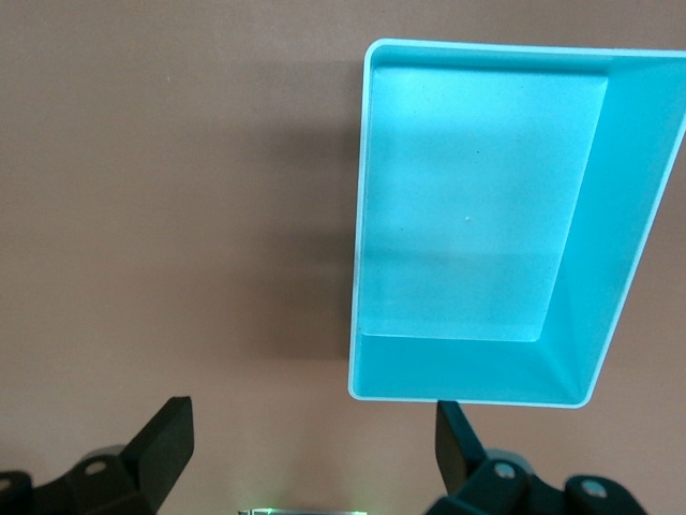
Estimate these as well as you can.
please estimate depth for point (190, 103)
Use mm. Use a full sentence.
The estimated depth of point (190, 103) from the camera is 396 mm.
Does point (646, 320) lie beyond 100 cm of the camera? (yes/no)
no
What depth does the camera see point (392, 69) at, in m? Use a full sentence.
Point (392, 69) appears at a camera distance of 0.382 m.
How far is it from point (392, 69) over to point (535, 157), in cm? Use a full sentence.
A string stretched from point (392, 69) to point (535, 157) would measure 16.6 cm.
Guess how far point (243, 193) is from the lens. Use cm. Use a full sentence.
The z-distance from the camera to point (243, 193) is 43.1 cm.
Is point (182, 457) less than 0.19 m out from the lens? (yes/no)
yes
